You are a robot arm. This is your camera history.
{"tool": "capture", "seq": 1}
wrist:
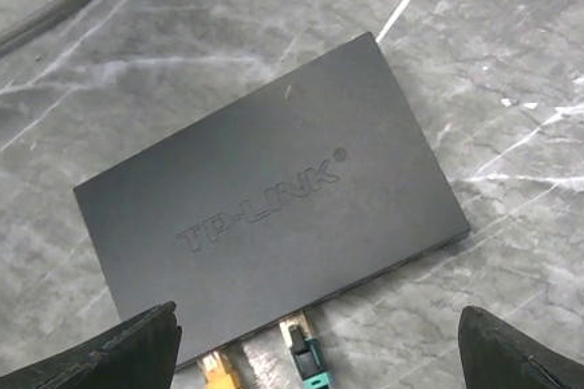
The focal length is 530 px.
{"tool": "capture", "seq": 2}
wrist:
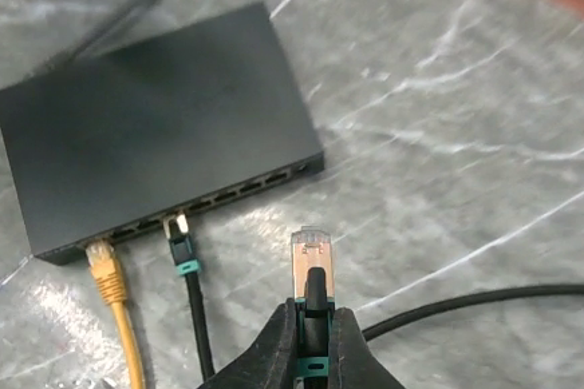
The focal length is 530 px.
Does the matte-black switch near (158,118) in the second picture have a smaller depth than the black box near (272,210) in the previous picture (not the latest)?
nope
